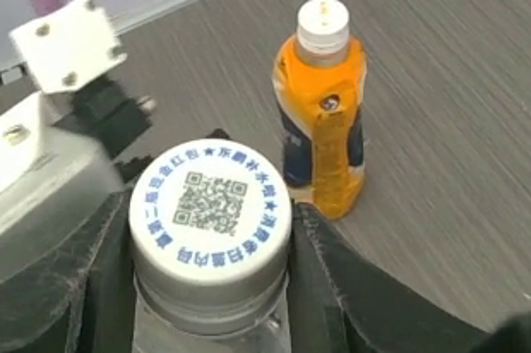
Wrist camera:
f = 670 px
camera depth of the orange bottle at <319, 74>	40.7 centimetres.
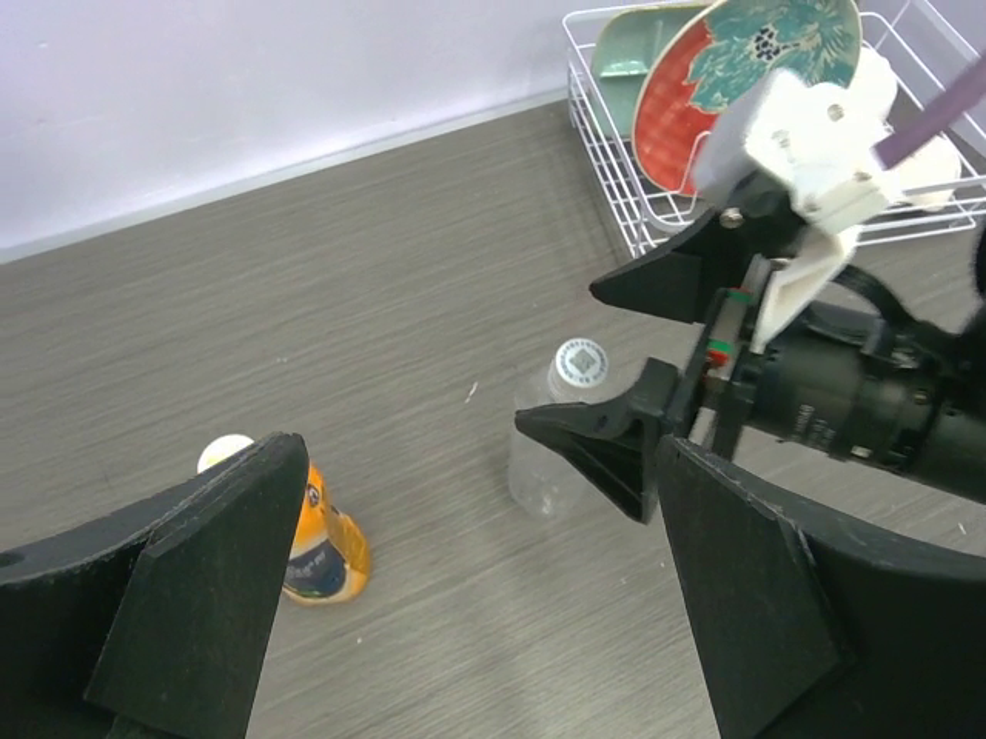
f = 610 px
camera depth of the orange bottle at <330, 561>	37.5 centimetres.
